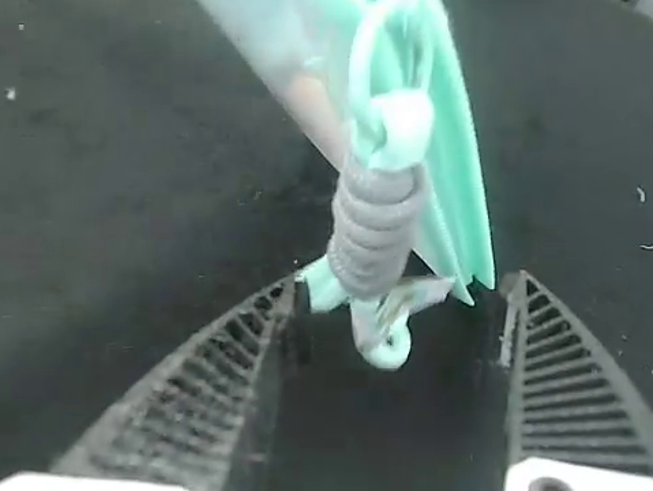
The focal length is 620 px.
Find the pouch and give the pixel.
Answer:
(301, 11)

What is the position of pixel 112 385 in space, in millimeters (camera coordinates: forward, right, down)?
(238, -79, 51)

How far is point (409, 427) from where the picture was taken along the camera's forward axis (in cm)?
23.9

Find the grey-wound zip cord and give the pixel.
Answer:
(375, 217)

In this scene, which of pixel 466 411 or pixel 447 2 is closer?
pixel 466 411

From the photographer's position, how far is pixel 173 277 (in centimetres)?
26.3

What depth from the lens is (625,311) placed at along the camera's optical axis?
279 millimetres

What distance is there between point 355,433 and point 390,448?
0.014 m

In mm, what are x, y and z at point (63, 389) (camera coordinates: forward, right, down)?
(235, -95, 52)

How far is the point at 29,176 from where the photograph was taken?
27.9 centimetres

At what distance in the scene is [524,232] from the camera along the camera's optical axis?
0.295m

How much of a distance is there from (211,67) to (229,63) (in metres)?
0.010

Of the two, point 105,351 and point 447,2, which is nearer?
point 105,351

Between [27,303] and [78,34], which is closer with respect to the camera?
[27,303]

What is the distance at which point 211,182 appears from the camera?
290 millimetres

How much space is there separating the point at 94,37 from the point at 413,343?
231 millimetres

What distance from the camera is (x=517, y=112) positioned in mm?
339

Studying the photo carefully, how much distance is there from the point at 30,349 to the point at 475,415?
17.0 cm

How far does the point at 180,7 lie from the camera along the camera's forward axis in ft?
1.155
